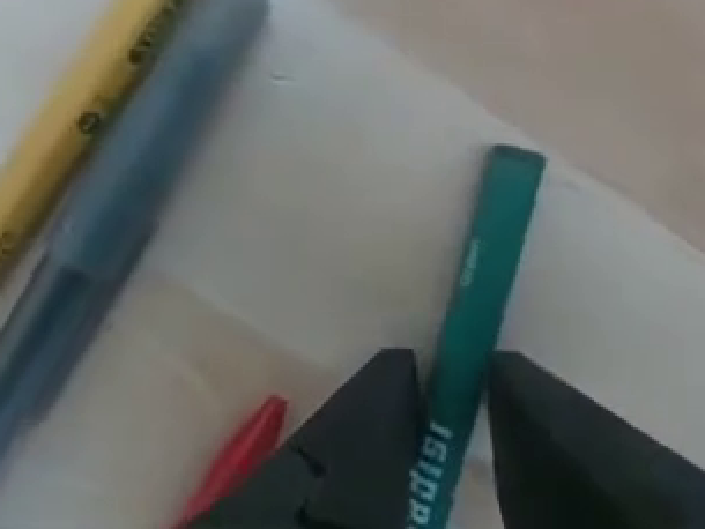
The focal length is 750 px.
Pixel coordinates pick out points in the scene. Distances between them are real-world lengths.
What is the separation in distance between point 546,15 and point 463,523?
0.072m

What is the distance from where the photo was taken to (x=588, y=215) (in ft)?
0.338

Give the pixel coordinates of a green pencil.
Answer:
[470, 282]

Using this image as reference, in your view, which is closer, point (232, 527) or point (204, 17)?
point (232, 527)

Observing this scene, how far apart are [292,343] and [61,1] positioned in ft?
0.168

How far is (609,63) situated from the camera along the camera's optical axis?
0.328ft

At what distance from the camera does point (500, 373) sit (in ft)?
0.321

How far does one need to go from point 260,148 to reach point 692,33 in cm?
6.1

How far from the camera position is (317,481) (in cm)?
6.6

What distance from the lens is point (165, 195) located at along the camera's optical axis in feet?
0.310

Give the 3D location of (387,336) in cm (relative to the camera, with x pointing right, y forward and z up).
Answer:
(0.5, 10.2, -1.0)

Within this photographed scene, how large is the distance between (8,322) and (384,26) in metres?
0.060

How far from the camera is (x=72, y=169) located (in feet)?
0.308

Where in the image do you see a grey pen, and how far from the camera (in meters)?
(72, 340), 0.096 meters

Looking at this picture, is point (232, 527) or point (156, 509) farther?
point (156, 509)

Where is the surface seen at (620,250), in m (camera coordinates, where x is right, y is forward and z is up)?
(0.038, 0.104, 0.002)

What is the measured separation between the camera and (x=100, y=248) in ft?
0.306

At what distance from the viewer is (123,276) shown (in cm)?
9.6

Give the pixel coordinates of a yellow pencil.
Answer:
[72, 132]

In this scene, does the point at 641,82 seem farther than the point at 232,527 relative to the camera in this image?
Yes
